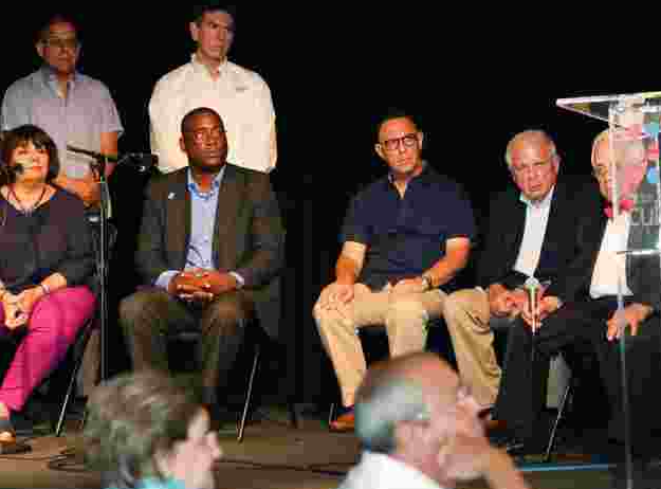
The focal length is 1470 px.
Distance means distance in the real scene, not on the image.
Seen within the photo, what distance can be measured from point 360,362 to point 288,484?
1.37 meters

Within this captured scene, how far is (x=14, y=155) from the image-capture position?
19.9 feet

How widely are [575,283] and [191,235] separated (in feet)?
5.48

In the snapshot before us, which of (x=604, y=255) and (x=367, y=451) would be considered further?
(x=604, y=255)

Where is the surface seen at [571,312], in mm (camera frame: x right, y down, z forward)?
(870, 246, 5270)

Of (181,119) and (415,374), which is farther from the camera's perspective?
(181,119)

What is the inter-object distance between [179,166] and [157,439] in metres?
4.34

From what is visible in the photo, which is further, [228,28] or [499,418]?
[228,28]

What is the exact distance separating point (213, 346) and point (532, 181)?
1397 mm

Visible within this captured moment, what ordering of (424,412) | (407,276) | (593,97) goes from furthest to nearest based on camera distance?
(407,276)
(593,97)
(424,412)

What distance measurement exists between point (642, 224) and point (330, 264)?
10.5 ft

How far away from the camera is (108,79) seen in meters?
7.89

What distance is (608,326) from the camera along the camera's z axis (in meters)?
4.98

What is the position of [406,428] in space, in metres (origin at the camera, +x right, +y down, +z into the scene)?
(0.11, 0.27, 2.15)

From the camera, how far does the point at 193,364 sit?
6765mm

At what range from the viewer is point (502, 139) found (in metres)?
7.42

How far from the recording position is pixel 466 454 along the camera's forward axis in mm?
2099

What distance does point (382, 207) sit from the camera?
618cm

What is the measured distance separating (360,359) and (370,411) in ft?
11.9

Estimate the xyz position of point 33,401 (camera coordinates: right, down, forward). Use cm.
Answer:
(-138, 73, 688)

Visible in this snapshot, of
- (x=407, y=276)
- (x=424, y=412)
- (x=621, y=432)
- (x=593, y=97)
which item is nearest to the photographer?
(x=424, y=412)

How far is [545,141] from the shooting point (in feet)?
18.7

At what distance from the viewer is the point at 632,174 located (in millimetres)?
3831
